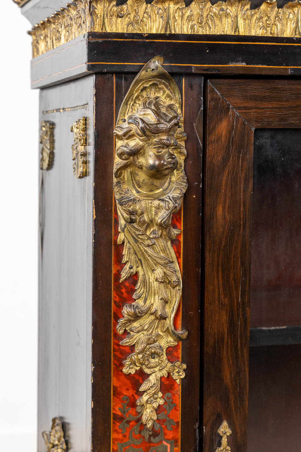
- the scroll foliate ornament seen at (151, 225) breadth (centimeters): 5.1
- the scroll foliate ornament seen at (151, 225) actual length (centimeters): 31.5
